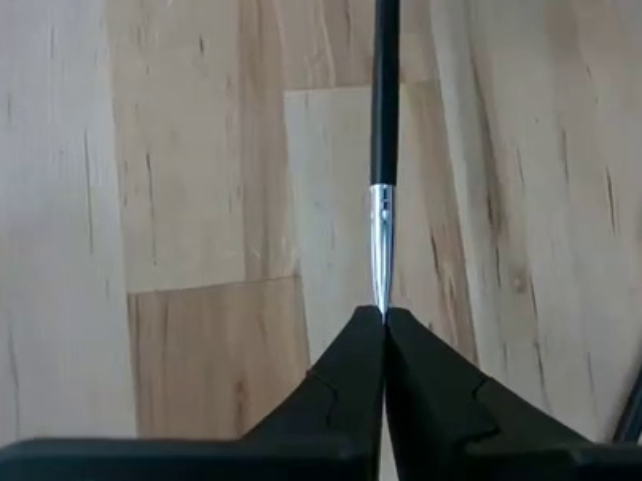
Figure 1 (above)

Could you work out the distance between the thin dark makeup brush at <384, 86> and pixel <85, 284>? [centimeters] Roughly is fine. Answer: around 9 centimeters
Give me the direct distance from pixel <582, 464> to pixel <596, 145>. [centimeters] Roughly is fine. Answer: around 13 centimeters
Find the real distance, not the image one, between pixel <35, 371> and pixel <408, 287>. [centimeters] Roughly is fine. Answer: around 9 centimeters
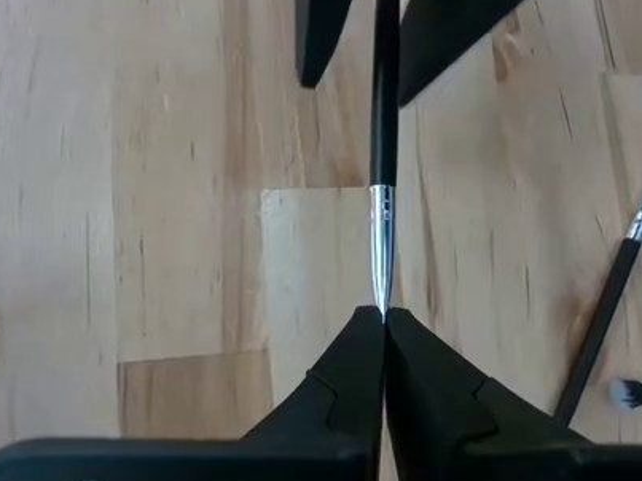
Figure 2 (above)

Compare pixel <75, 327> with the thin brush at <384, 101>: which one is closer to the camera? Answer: the thin brush at <384, 101>
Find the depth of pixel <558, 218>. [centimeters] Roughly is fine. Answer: around 18 centimeters
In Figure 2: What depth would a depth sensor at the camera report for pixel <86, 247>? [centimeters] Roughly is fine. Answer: around 15 centimeters
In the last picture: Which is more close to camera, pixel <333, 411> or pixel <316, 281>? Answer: pixel <333, 411>
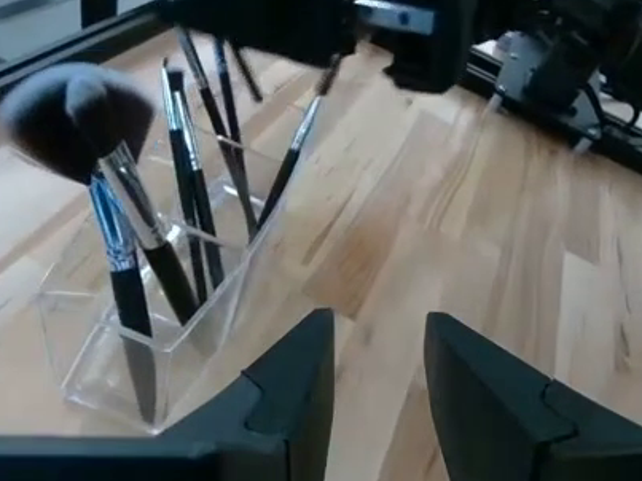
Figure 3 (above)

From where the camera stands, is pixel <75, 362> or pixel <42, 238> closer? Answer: pixel <75, 362>
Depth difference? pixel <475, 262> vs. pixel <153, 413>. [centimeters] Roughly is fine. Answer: around 14 centimeters
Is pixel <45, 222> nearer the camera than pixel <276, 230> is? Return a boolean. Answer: true
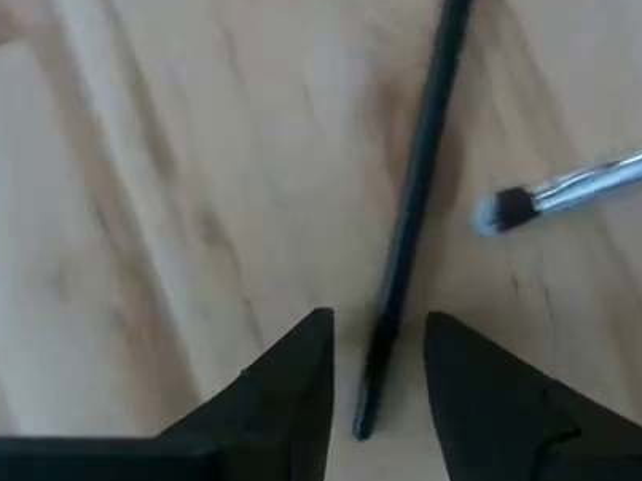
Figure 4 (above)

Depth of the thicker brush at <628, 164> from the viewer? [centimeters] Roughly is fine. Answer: around 10 centimeters
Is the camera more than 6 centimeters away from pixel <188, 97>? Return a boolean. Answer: true
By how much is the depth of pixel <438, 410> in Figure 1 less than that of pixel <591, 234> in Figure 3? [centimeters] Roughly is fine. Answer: 38 centimeters
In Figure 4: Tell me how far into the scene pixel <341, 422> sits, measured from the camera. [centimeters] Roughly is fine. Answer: around 11 centimeters
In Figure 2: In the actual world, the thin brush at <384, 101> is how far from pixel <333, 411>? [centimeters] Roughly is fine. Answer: around 7 centimeters
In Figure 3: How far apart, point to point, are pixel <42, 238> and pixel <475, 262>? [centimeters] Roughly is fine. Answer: around 29 centimeters
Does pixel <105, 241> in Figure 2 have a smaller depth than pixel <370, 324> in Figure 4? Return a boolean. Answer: false
